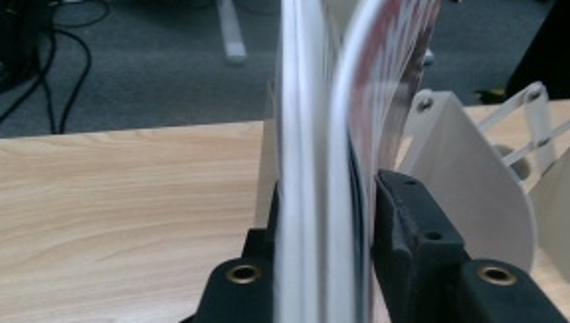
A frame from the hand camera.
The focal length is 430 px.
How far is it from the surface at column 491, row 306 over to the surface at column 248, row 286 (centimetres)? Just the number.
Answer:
4
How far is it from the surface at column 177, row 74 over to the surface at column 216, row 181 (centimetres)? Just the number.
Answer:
119
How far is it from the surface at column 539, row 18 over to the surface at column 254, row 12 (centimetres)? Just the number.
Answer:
144
